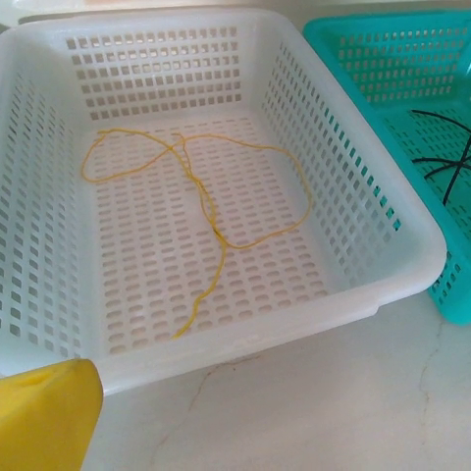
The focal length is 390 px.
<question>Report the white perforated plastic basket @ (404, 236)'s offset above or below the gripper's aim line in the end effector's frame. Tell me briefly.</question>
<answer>It's 3.6 centimeters down in the gripper's frame.</answer>
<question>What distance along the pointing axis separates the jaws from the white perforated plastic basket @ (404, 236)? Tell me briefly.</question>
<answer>I'd say 15.2 centimeters.</answer>
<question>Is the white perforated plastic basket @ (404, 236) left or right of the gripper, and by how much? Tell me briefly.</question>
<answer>Maybe 7.2 centimeters right.</answer>
